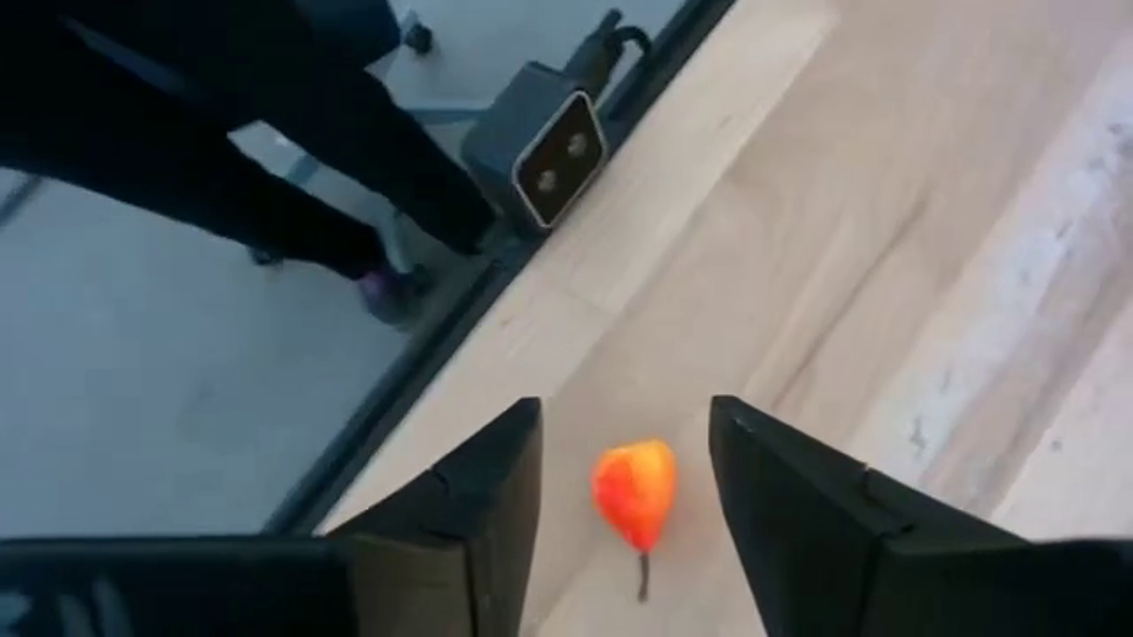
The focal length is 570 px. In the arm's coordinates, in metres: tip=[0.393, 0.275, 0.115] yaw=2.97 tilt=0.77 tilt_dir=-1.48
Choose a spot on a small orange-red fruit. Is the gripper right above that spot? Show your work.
Small orange-red fruit: pixel (632, 492)
Spot straight below the gripper: (663, 470)
Error right in the picture ≈ -0.010 m
Error up in the picture ≈ -0.007 m
Picture right, in the arm's axes = (cos(yaw), sin(yaw)) = (cos(2.97), sin(2.97)) = (-0.985, 0.171)
Picture up, in the arm's axes = (-sin(yaw), cos(yaw)) = (-0.171, -0.985)
Move = error right × picture right + error up × picture up = -0.010 × (-0.985, 0.171) + (-0.007) × (-0.171, -0.985) = (0.011, 0.005) m
Goal = tip + move = (0.393, 0.275) + (0.011, 0.005) = (0.404, 0.280) m
Distance to move = √(0.011² + 0.005²) = 0.012 m
Lined up (within 0.02 m)? 0.012 < 0.02, so yes
